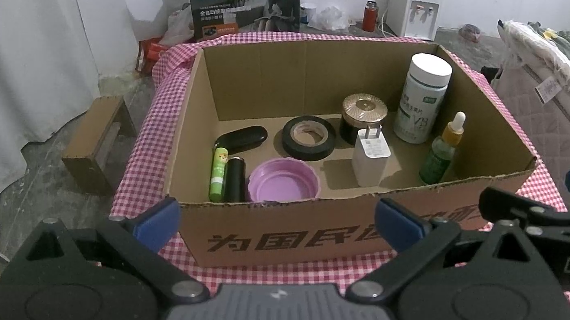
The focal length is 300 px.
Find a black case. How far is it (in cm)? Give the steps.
Position in the image: (240, 137)
Edges: (217, 147), (267, 133)
Apparent span = √((267 − 217)² + (147 − 133)²) = 52 px
Actual span ≈ 6.6 cm
Depth = focal length × actual span ÷ apparent span = 300 × 6.6 ÷ 52 = 38.1 cm
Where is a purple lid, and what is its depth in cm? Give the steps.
Position in the image: (283, 180)
Edges: (249, 180), (318, 180)
Apparent span = 318 − 249 = 69 px
Actual span ≈ 7.3 cm
Depth = focal length × actual span ÷ apparent span = 300 × 7.3 ÷ 69 = 31.7 cm
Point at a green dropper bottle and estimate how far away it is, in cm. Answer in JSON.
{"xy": [442, 151], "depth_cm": 29.5}
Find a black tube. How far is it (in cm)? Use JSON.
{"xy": [235, 180], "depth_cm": 32.0}
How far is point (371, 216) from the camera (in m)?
0.212
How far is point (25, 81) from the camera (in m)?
0.891
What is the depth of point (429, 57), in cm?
34.1
